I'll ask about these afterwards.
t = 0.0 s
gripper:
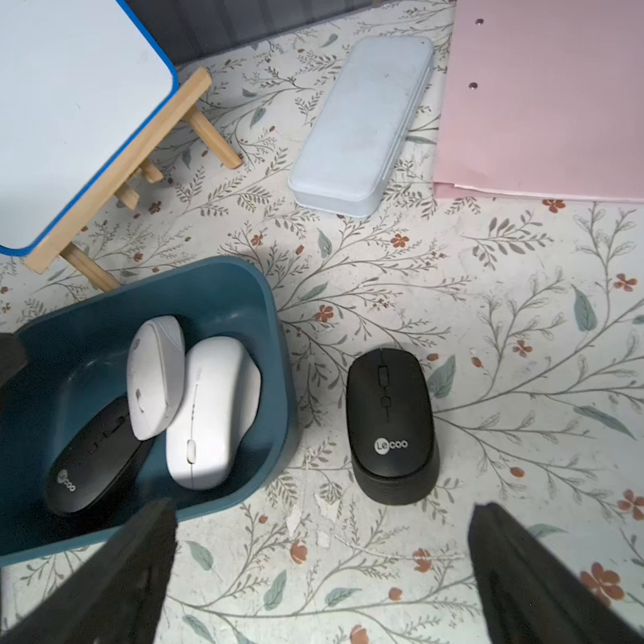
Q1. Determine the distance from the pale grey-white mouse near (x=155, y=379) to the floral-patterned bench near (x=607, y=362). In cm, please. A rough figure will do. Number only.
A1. 32

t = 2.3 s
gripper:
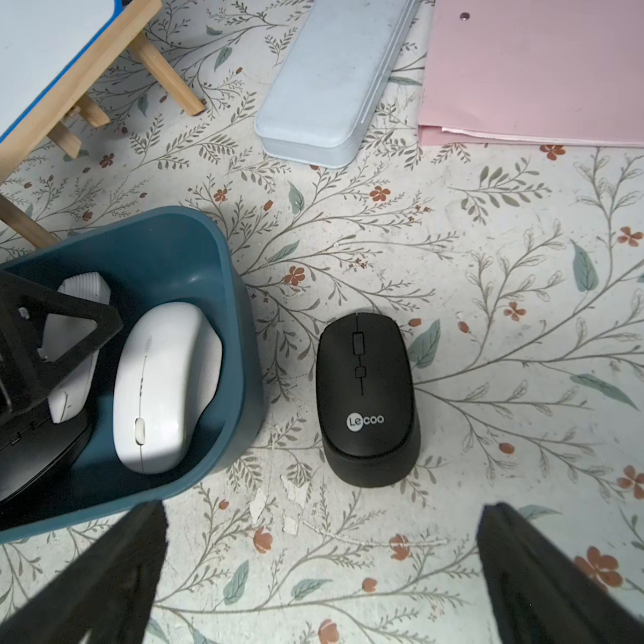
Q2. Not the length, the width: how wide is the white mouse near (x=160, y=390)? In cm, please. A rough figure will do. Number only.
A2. 6

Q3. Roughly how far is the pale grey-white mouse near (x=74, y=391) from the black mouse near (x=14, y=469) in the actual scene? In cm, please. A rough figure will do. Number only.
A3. 7

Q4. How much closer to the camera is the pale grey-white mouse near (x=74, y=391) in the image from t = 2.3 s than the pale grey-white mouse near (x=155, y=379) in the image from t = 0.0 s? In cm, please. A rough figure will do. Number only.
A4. 5

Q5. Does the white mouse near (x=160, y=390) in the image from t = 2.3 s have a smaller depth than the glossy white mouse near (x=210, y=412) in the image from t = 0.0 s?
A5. yes

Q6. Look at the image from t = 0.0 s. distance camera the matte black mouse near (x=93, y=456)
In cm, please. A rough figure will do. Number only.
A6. 28

